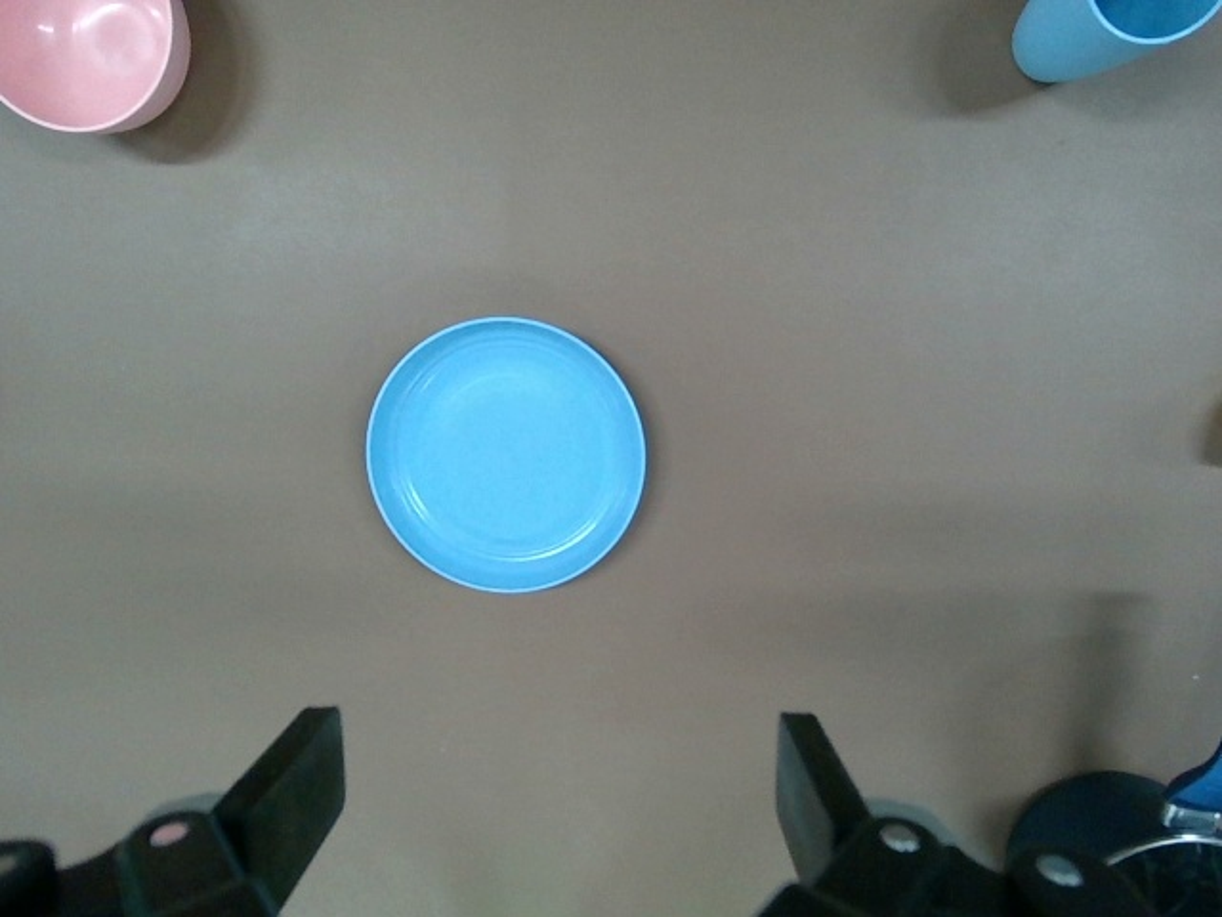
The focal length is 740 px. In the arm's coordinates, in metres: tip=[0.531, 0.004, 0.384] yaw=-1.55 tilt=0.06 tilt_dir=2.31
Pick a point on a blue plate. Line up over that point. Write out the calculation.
Blue plate: at (506, 453)
Spot straight below the gripper: (618, 462)
Error right in the picture ≈ -0.083 m
Error up in the picture ≈ 0.007 m
Picture right, in the arm's axes = (cos(yaw), sin(yaw)) = (cos(-1.55), sin(-1.55)) = (0.021, -1.000)
Picture up, in the arm's axes = (-sin(yaw), cos(yaw)) = (1.000, 0.021)
Move = error right × picture right + error up × picture up = -0.083 × (0.021, -1.000) + 0.007 × (1.000, 0.021) = (0.005, 0.083) m
New position = tip + move = (0.531, 0.004) + (0.005, 0.083) = (0.536, 0.087) m
Distance to move = √(0.005² + 0.083²) = 0.083 m
Lined up before the move (within 0.02 m)? 0.083 ≥ 0.02, so no
